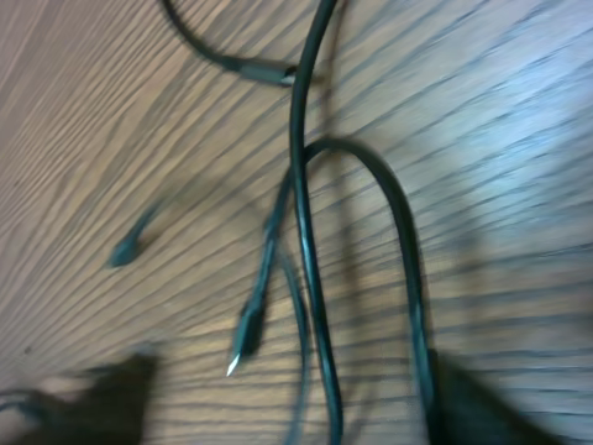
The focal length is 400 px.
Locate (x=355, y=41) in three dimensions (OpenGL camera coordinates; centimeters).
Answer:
(2.0, 6.1, -13.3)

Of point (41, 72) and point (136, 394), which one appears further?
point (41, 72)

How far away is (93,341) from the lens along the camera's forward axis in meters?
0.261

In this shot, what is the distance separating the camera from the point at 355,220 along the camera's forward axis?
5.57 inches

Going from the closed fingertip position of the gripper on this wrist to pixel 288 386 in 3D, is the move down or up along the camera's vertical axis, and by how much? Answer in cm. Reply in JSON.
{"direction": "down", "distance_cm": 3.5}

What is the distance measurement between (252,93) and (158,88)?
6.1 cm

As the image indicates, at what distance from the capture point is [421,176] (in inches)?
4.97

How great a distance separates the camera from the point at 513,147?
11.1cm

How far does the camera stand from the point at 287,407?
0.171 meters

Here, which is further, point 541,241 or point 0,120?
point 0,120

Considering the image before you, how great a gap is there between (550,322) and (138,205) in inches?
7.48

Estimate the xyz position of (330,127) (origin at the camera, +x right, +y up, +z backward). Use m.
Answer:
(0.012, 0.034, -0.143)

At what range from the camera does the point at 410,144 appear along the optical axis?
12.7 cm

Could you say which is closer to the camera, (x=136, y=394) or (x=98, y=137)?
(x=136, y=394)

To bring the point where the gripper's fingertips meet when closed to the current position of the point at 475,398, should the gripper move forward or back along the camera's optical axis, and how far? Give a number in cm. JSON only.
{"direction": "back", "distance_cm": 2.7}

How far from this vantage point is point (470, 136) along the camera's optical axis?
11.6 cm

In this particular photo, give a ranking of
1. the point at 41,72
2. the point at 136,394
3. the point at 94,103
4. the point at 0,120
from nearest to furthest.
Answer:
the point at 136,394 → the point at 94,103 → the point at 41,72 → the point at 0,120

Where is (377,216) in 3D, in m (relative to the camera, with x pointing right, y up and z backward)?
(0.028, 0.002, -0.136)

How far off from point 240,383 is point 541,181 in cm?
14.8

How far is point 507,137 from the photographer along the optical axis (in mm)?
111

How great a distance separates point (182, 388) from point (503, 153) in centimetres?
18.9

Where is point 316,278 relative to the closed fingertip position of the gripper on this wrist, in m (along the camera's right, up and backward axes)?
(0.007, 0.013, -0.055)

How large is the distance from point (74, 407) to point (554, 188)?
0.327 meters

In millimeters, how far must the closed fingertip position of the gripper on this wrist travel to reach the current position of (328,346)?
61

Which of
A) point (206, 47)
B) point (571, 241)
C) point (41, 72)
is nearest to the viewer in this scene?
point (571, 241)

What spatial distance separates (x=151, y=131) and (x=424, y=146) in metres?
0.138

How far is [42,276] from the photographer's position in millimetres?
294
